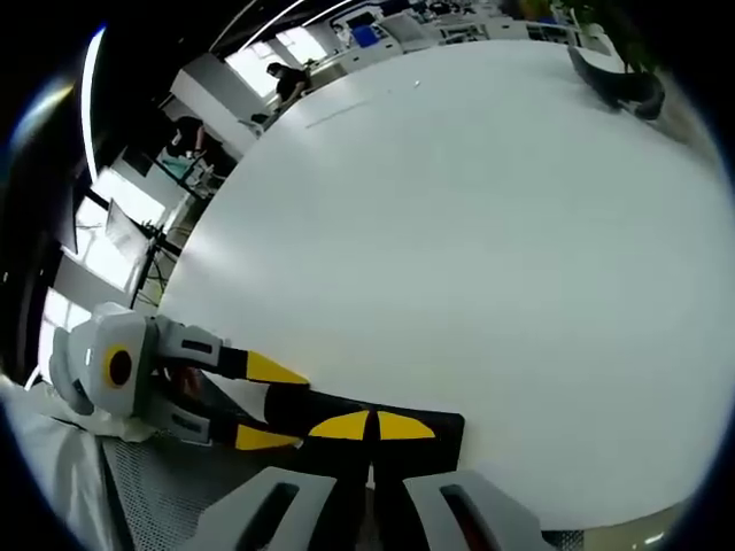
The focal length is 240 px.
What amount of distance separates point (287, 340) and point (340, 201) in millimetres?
163

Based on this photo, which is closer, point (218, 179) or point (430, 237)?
point (430, 237)

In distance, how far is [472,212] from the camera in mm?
172

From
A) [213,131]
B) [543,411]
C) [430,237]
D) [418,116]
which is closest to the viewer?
[543,411]

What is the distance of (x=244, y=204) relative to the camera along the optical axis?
447mm

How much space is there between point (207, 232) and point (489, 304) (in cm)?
67.3

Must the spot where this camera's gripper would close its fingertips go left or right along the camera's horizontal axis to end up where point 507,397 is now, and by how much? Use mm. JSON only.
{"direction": "right", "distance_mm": 66}

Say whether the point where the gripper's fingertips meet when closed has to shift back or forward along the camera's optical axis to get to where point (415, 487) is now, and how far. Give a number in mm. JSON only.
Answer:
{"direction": "back", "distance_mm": 79}

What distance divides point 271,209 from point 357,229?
0.208 m

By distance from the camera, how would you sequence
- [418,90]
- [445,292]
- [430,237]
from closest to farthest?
1. [445,292]
2. [430,237]
3. [418,90]

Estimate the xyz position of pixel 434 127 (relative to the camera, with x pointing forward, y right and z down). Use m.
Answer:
(0.245, 0.083, -0.212)

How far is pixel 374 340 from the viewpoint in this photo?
0.554 ft

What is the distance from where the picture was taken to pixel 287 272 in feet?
0.830

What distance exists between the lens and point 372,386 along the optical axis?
6.09 inches

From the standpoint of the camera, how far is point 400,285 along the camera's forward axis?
178 millimetres

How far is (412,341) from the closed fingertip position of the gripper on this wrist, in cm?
4.1

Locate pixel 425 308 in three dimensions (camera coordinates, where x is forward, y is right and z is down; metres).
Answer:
(0.160, 0.038, 0.009)

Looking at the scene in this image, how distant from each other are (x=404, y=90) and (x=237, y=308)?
0.499 metres

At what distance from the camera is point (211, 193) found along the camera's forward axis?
1667 millimetres

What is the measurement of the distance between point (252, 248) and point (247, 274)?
0.051 meters

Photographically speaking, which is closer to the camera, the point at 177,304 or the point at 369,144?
the point at 369,144

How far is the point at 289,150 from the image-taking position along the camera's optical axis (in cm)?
46.3

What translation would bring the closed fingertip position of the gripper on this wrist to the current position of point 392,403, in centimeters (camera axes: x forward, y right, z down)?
(1.6, 0.3, 1.3)

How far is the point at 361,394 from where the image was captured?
0.156 metres

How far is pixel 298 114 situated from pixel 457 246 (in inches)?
34.63

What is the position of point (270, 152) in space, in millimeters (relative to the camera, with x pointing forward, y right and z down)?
(560, -281, -409)

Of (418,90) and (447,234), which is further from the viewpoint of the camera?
(418,90)
